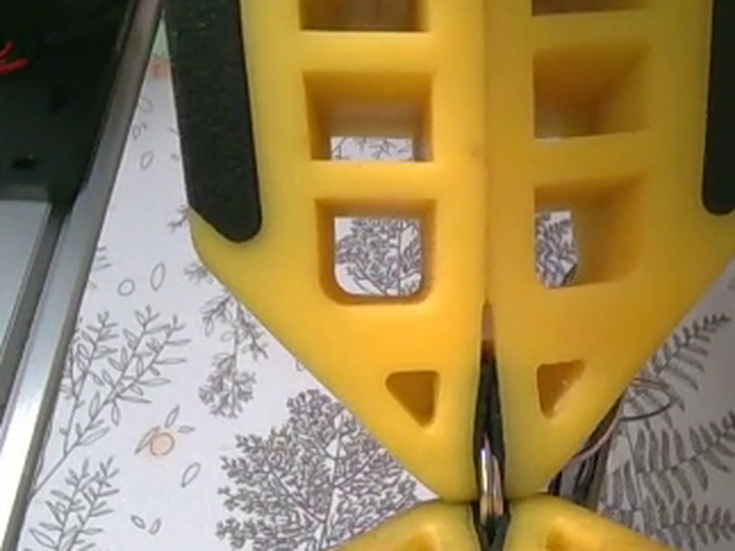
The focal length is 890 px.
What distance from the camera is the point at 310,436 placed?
298 mm

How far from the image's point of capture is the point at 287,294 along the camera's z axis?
79 millimetres

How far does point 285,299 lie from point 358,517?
0.216m

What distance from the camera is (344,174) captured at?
0.076 m

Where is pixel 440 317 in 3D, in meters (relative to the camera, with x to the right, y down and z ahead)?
(0.007, 0.004, 0.080)

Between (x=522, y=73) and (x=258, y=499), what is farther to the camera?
(x=258, y=499)

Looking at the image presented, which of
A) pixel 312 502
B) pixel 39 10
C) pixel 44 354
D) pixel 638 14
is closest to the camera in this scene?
pixel 638 14

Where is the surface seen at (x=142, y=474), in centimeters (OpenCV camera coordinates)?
(-6.9, 6.1, 29.2)

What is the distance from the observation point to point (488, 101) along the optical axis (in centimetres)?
7.4

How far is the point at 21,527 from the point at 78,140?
0.146 m

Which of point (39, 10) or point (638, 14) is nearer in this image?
point (638, 14)

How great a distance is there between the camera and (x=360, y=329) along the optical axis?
0.080 m

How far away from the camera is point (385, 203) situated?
0.252ft

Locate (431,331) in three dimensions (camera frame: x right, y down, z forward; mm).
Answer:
(6, 5, 81)

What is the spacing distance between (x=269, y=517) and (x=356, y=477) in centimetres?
2.9

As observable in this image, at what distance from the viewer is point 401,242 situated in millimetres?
338

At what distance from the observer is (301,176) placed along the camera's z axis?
75 mm

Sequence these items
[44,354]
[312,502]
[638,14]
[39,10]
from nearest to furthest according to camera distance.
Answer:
[638,14] → [312,502] → [44,354] → [39,10]

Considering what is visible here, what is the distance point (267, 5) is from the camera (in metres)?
0.071

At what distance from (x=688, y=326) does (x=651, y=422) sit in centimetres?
4.2
